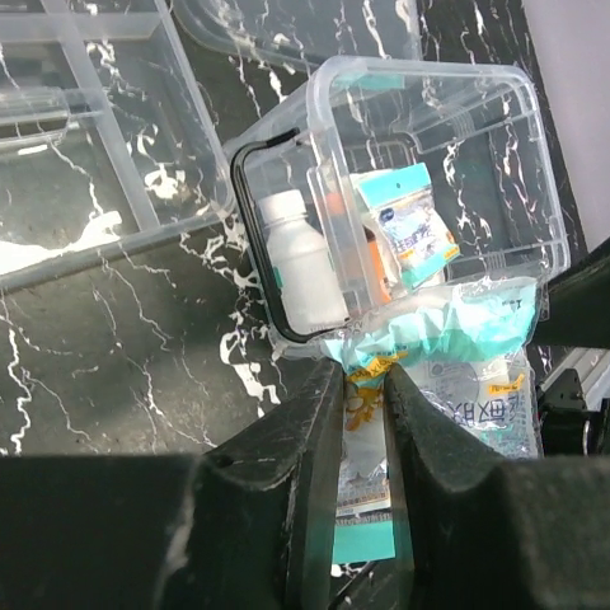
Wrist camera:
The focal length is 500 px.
Prompt: left/right distance from the fingertips to the medicine kit at (479, 127)
[millimetres]
Response: 91 mm to the right

Prompt: left/right distance from the fingertips to the teal packet at (473, 369)
[millimetres]
Response: 32 mm to the right

Prompt: How much more must the gripper move forward for its fingers to be level with the medicine kit at (479, 127) in millimetres?
Response: 294 mm

